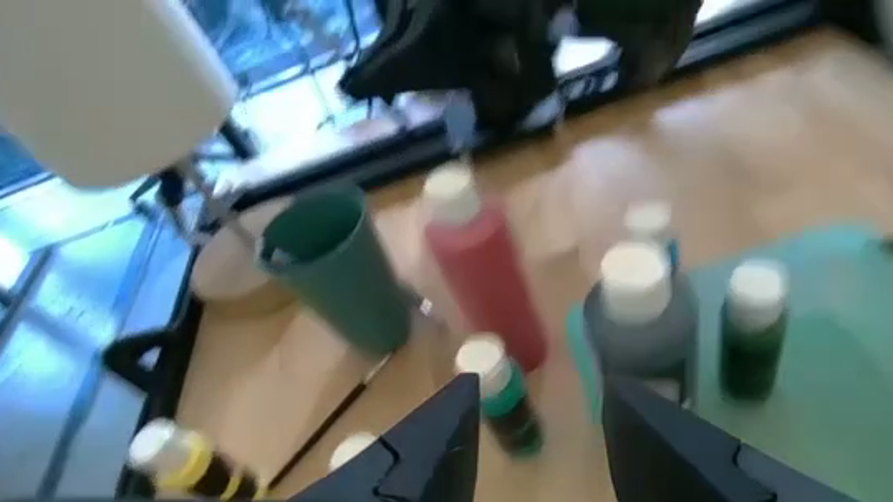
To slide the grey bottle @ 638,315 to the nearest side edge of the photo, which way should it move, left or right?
right

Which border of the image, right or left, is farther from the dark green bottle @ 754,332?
left

